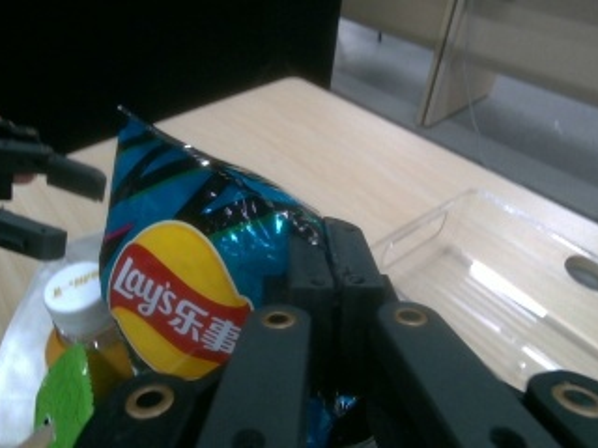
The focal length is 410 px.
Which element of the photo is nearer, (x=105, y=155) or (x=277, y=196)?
(x=277, y=196)

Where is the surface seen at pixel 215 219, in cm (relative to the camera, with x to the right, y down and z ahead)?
(-2.3, -0.1, 10.9)

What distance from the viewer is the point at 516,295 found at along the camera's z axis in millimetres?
397

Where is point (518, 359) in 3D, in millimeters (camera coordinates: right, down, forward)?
(185, 114, 347)

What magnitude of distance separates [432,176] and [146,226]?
1.547 feet

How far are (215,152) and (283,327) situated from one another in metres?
0.514

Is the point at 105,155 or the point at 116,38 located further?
the point at 116,38

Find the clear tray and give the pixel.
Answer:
(531, 308)

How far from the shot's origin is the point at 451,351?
6.2cm

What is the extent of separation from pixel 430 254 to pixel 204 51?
1.225 meters

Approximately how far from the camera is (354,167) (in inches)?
21.34

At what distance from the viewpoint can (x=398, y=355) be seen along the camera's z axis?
6.3 centimetres

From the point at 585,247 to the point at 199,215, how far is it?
0.480 meters

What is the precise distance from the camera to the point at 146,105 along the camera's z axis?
133.6 cm

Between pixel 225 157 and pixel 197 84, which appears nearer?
pixel 225 157

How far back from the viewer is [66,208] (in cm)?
45.9

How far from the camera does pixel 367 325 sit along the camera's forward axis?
3.19 inches

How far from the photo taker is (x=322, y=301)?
79 mm
